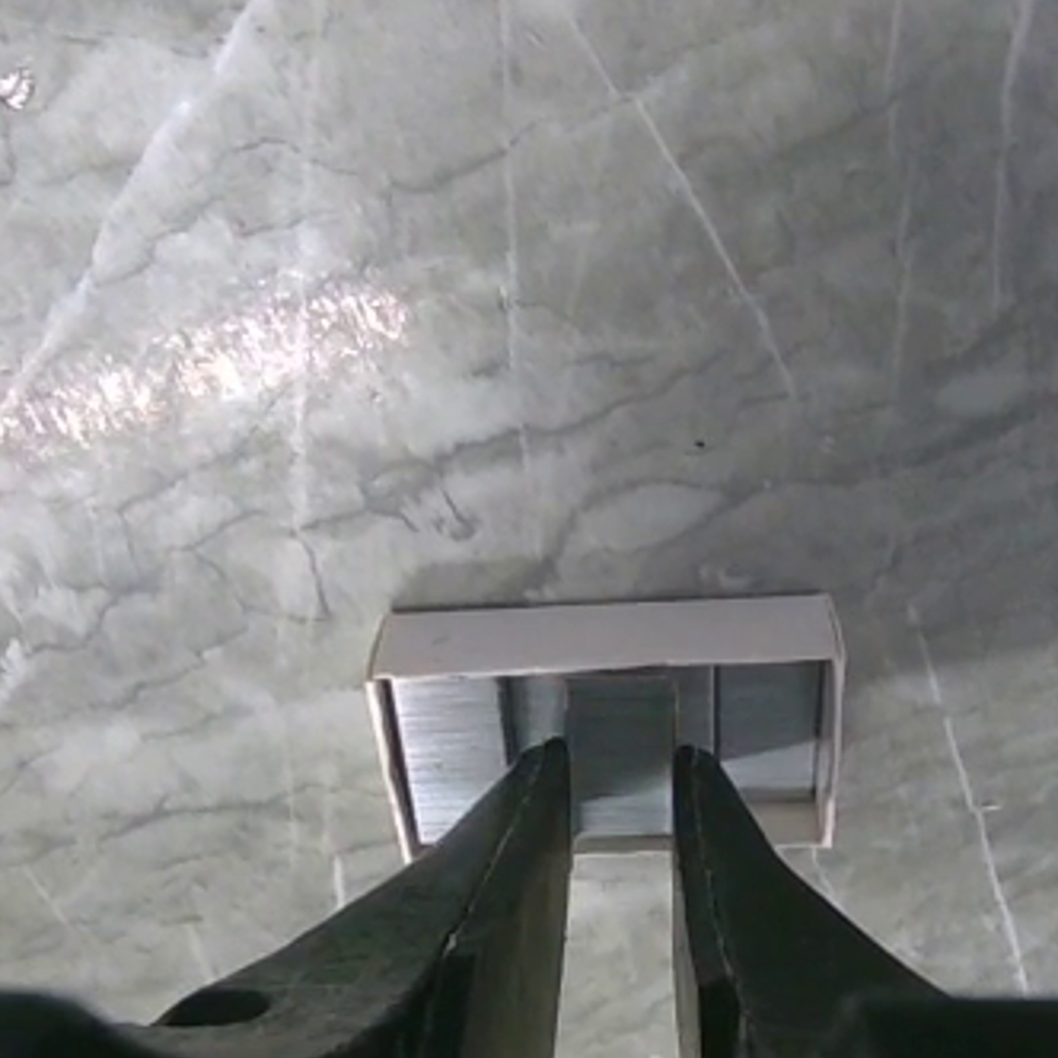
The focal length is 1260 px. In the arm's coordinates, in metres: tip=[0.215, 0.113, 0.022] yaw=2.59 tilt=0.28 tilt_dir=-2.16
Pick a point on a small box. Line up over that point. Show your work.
Small box: at (632, 677)
Going straight down, the gripper lands at: (616, 765)
Offset right in the image ~ 0.002 m
Offset up in the image ~ 0.010 m
Image right, in the arm's axes = (cos(yaw), sin(yaw)) = (cos(2.59), sin(2.59)) = (-0.852, 0.524)
Image up, in the arm's axes = (-sin(yaw), cos(yaw)) = (-0.524, -0.852)
Move = offset right * image right + offset up * image up = 0.002 * (-0.852, 0.524) + 0.010 * (-0.524, -0.852) = (-0.007, -0.007) m
Target = tip + move = (0.215, 0.113) + (-0.007, -0.007) = (0.208, 0.106) m
Length of the move = sqrt((-0.007)**2 + (-0.007)**2) = 0.010 m
Lined up before the move (within 0.02 m)? 0.010 < 0.02, so yes
